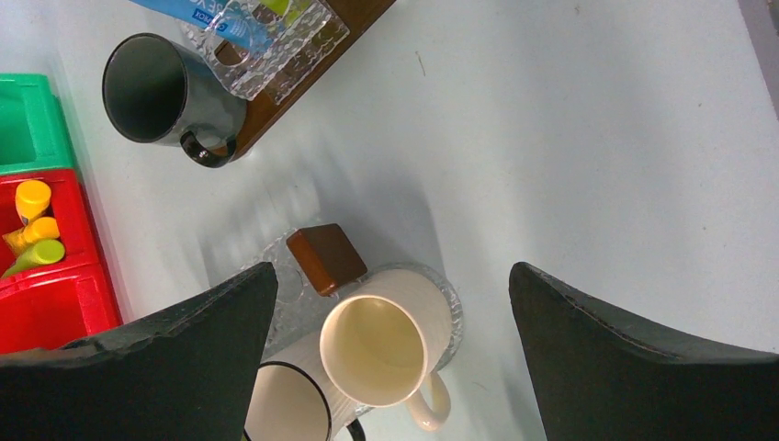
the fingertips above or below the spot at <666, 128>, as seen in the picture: Below
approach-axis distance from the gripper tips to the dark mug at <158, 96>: 9.9 inches
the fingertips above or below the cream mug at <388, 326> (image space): Above
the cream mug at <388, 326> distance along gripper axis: 3.4 inches
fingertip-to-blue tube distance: 10.7 inches
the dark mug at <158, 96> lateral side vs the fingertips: Left
